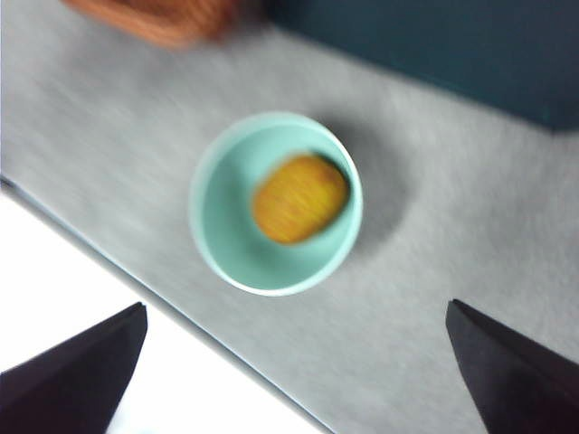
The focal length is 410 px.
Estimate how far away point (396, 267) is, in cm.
29.0
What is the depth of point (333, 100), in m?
0.318
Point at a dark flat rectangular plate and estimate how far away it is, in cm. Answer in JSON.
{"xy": [435, 45], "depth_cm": 29.1}
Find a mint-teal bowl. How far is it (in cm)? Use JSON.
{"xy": [223, 226], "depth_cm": 30.5}
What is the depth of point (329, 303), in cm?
30.4
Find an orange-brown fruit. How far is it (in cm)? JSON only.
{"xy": [299, 199], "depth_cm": 27.3}
